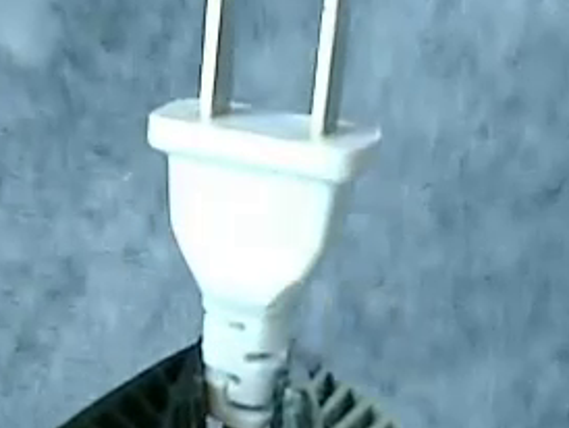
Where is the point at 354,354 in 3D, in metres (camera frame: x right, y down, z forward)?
(0.013, 0.025, 0.169)

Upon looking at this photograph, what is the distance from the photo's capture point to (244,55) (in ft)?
0.502

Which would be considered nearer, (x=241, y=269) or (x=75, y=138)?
(x=241, y=269)

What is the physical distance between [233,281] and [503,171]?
2.36 inches

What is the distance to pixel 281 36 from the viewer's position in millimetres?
152

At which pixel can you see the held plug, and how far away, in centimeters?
(262, 177), 11.1 centimeters

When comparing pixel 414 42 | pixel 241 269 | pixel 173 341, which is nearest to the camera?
pixel 241 269

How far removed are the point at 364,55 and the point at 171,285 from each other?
0.053 meters

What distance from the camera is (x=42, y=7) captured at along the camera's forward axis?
152mm

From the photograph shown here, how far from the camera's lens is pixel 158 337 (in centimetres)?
17.1

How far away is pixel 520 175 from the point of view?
6.14 inches

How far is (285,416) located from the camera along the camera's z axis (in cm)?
12.4

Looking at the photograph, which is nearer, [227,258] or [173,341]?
[227,258]

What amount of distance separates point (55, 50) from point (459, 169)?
7.0 centimetres

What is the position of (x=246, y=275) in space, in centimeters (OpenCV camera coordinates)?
(-0.5, 0.8, 11.6)

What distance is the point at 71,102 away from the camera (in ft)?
0.516

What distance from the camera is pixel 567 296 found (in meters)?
0.162
